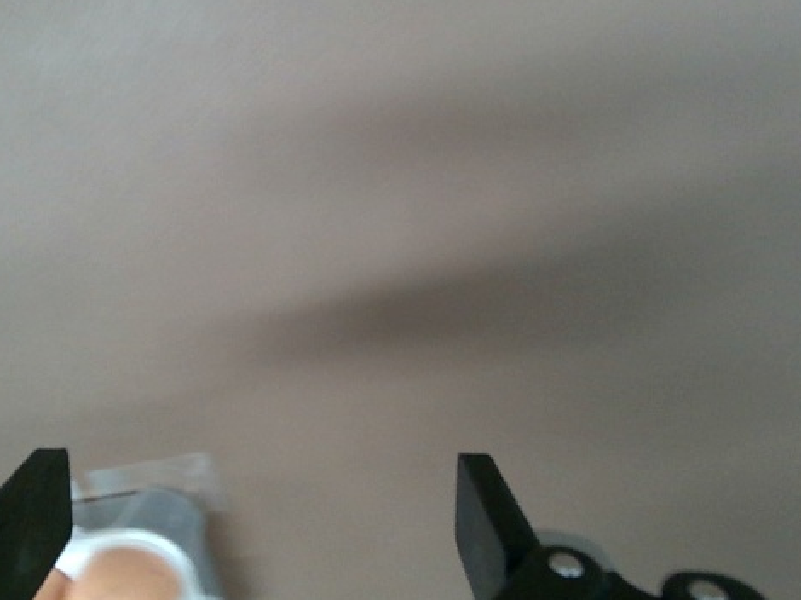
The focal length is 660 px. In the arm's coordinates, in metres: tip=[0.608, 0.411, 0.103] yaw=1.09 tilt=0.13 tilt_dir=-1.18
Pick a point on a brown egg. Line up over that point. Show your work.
Brown egg: pixel (125, 592)
Where the gripper would land: (305, 316)
Gap right in the image ≈ -0.069 m
Gap up in the image ≈ -0.101 m
Image right, in the arm's axes = (cos(yaw), sin(yaw)) = (cos(1.09), sin(1.09)) = (0.462, 0.887)
Image up, in the arm's axes = (-sin(yaw), cos(yaw)) = (-0.887, 0.462)
Move = gap right * image right + gap up * image up = -0.069 * (0.462, 0.887) + (-0.101) * (-0.887, 0.462) = (0.058, -0.108) m
Target = tip + move = (0.608, 0.411) + (0.058, -0.108) = (0.666, 0.303) m
Length of the move = sqrt(0.058^2 + (-0.108)^2) = 0.123 m
Lined up to begin with (within 0.02 m)? 0.123 >= 0.02, so no
